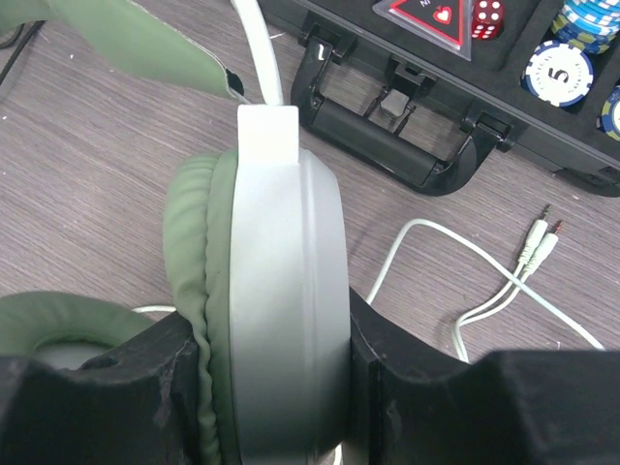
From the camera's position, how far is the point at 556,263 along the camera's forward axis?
1.000 ft

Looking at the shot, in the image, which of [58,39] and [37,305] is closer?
[37,305]

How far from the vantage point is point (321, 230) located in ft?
0.331

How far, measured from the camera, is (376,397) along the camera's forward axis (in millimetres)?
69

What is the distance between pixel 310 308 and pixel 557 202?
28.1 centimetres

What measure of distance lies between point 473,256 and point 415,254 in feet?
0.135

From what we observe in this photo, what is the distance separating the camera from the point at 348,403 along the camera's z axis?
0.095m

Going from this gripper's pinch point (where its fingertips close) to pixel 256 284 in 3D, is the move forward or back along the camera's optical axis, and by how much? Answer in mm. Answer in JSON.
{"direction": "back", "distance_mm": 54}

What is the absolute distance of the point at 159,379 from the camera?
0.061 m

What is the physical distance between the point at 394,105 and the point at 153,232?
198 millimetres

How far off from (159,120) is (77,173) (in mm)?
77

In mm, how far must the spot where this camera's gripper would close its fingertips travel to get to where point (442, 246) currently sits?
191

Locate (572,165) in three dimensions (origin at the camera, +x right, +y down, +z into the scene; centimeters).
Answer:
(17.0, -4.4, 28.0)

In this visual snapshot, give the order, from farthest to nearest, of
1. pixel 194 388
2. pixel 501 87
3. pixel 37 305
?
1. pixel 501 87
2. pixel 37 305
3. pixel 194 388

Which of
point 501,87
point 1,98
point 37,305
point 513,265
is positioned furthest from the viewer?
point 1,98

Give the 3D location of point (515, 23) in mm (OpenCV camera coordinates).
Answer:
(132, -134, 275)

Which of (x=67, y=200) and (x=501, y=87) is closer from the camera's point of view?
(x=501, y=87)

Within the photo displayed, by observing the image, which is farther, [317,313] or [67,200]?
[67,200]

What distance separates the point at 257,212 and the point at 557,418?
0.249 ft

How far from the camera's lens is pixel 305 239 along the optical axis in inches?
3.86

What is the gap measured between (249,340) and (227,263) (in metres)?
0.018

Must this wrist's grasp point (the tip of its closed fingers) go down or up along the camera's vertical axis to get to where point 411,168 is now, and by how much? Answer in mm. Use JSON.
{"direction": "up", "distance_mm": 64}

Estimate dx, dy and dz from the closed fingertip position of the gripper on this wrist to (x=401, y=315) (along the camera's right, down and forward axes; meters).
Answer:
(0.076, 0.040, 0.155)

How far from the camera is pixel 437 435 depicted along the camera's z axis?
0.050 m

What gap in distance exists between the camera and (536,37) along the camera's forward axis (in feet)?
0.878

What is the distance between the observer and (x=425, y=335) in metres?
0.302

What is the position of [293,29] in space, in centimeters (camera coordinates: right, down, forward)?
(-1.3, -15.1, 31.2)
